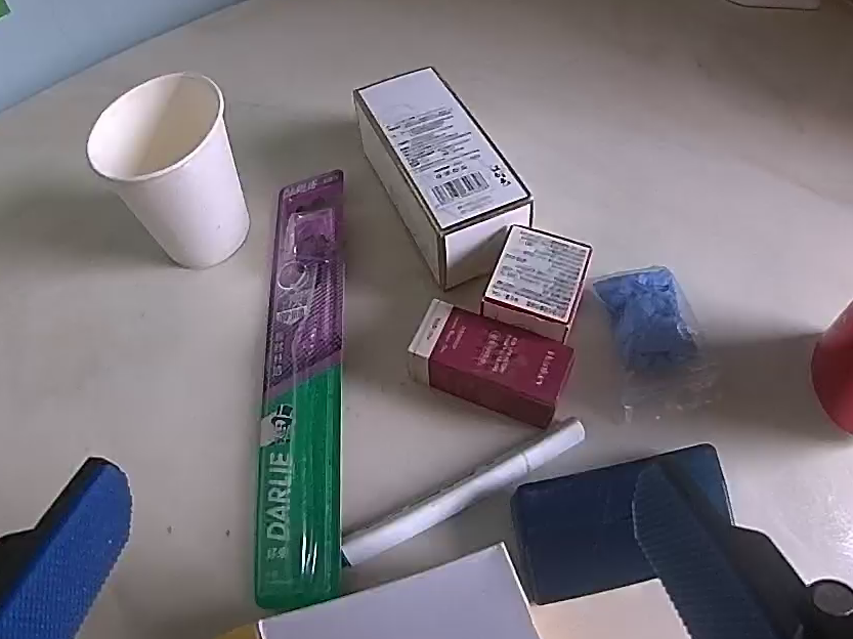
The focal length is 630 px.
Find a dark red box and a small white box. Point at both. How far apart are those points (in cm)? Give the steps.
Dark red box: at (494, 364), depth ≈ 24.7 cm
Small white box: at (537, 282), depth ≈ 25.1 cm
Gap in the image plane ≈ 3.7 cm
Depth gap = 25.1 - 24.7 = 0.4 cm
Straight-line distance = sqrt(gap in the image plane^2 + depth gap^2) = sqrt(3.7^2 + 0.4^2) = 3.7 cm
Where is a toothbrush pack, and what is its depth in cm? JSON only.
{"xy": [304, 379], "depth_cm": 27.1}
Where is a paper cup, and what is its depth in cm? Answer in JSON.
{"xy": [171, 184], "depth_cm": 25.9}
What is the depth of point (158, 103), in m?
0.286
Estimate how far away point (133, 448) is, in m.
0.272
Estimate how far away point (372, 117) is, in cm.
30.1
